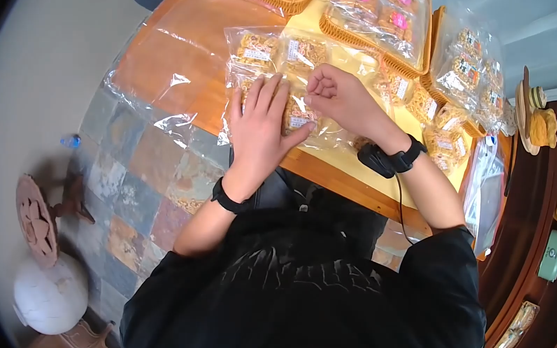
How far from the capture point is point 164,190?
1061 mm

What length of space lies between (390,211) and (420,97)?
250 mm

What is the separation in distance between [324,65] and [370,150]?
146mm

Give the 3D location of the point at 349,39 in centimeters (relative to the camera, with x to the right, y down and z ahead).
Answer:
(13.1, -26.1, 34.2)

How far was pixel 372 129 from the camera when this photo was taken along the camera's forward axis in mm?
253

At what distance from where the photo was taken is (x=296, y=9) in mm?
335

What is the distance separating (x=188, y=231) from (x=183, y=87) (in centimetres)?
25.9

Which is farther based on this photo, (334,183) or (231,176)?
(334,183)

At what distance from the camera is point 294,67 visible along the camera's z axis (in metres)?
0.35

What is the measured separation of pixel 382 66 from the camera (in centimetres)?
34.2

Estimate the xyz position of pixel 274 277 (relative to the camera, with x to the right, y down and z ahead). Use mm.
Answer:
(-8, 144, 275)

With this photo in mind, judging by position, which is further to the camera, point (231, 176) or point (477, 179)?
point (477, 179)

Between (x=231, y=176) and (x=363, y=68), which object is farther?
(x=363, y=68)

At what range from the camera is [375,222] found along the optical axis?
21.82 inches

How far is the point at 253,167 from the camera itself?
314 millimetres

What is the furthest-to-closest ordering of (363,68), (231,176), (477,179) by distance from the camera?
1. (477,179)
2. (363,68)
3. (231,176)

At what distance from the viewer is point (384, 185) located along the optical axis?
386 millimetres

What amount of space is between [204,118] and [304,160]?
19.1 cm

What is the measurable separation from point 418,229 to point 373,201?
6.19 inches

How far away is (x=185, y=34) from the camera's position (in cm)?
34.6

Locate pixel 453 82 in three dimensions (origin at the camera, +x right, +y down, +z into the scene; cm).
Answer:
(33.3, -17.8, 28.5)

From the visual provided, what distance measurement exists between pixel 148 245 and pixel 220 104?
3.687 ft

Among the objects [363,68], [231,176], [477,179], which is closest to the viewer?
[231,176]
